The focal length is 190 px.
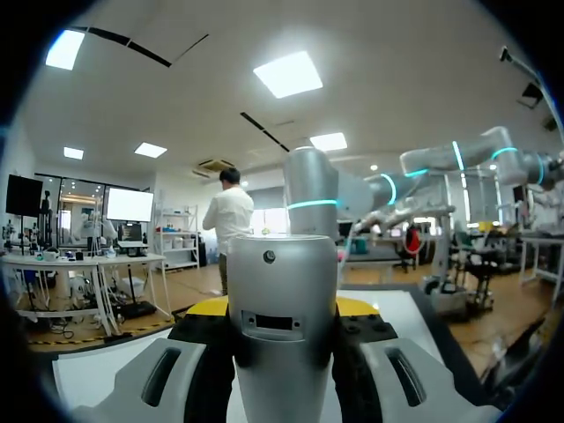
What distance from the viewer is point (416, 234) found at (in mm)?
3374

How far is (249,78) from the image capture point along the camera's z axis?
162.0cm

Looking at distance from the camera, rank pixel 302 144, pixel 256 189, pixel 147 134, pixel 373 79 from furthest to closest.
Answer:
pixel 256 189 → pixel 302 144 → pixel 147 134 → pixel 373 79

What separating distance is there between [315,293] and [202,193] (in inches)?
226.62

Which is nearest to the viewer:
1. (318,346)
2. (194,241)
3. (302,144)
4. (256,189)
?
(318,346)

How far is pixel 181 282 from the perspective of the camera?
311.9 centimetres

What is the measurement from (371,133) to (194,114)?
2.87m

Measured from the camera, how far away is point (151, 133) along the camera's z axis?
2.29 metres

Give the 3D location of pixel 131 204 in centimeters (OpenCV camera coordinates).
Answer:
(-178.6, -16.2, 161.1)

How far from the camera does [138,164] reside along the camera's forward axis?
329.0 centimetres

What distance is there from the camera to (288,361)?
0.210 ft

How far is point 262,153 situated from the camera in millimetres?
3745

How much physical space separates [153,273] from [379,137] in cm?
548.3

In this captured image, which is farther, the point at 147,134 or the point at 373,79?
the point at 147,134

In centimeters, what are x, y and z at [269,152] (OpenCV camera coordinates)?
(-35.1, -136.4, 368.6)

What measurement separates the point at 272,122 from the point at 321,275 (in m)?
2.94

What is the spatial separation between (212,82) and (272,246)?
2.31 meters

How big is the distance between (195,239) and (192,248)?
13.41 inches

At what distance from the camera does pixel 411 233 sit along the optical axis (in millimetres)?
3518

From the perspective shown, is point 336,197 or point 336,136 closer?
point 336,197

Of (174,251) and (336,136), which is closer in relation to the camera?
(336,136)

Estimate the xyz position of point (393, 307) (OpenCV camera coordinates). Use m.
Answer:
(0.332, 0.279, 0.461)

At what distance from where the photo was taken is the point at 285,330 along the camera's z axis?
0.07 meters
